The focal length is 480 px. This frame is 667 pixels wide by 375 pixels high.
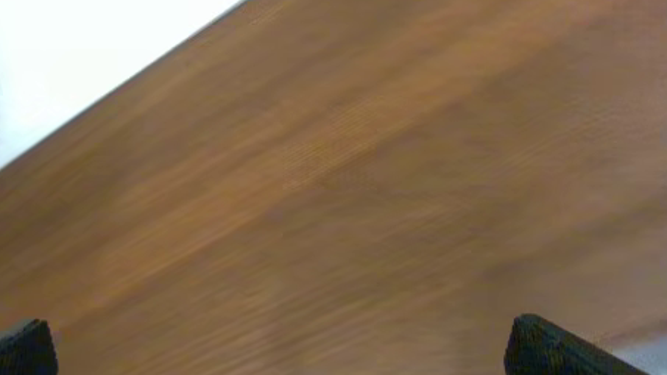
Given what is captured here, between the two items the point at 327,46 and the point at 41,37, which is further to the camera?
the point at 327,46

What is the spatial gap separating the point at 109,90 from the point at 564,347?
379mm

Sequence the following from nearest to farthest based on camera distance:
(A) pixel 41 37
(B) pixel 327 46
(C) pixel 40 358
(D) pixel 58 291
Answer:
(C) pixel 40 358, (A) pixel 41 37, (B) pixel 327 46, (D) pixel 58 291

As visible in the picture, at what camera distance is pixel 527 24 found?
1.033 ft

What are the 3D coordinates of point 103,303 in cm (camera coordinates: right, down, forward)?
(-17.8, 9.0, 35.5)

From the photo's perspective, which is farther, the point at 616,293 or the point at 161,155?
the point at 161,155

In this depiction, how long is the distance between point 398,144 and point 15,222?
32.1 cm

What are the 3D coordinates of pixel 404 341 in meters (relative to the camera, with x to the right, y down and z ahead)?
(0.044, 0.097, 0.310)

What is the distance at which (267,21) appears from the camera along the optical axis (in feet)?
1.150

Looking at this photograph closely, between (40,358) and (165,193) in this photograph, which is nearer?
(40,358)

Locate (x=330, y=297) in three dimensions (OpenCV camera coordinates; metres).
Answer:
(-0.003, 0.073, 0.322)

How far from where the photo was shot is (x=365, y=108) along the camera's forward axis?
0.330 metres

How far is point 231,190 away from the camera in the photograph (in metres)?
0.343

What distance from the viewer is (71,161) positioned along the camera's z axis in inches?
14.69

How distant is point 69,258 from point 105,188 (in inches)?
2.48

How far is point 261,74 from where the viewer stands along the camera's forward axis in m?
0.347

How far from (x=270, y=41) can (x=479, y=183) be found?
0.177 meters

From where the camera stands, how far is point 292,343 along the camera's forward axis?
1.063 feet

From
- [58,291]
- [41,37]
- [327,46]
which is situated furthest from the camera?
[58,291]

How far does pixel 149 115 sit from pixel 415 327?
249 millimetres

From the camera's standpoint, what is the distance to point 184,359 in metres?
0.337

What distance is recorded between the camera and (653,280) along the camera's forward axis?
0.288 m
